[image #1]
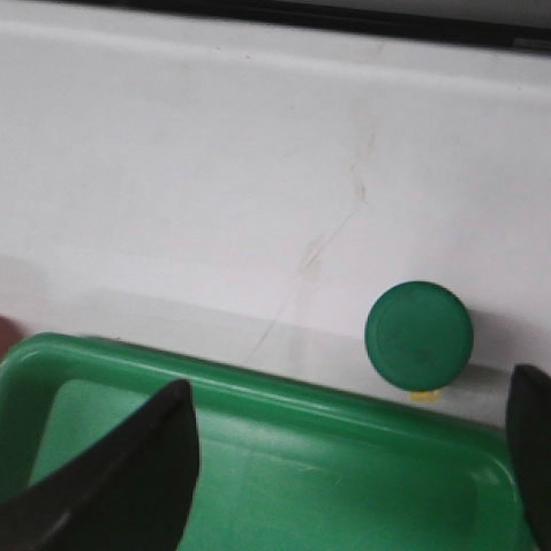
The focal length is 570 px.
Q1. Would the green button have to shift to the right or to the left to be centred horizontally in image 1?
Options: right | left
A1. left

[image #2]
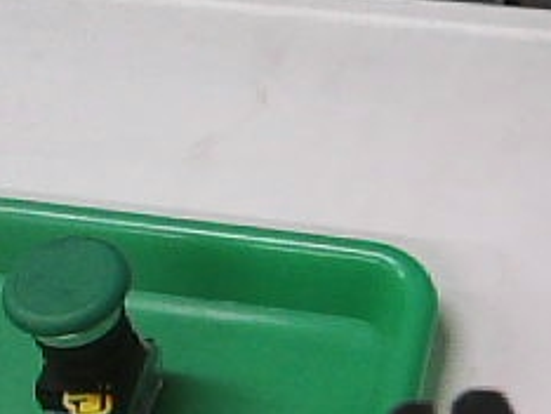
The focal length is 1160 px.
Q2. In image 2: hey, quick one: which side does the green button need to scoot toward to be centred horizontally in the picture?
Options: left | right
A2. right

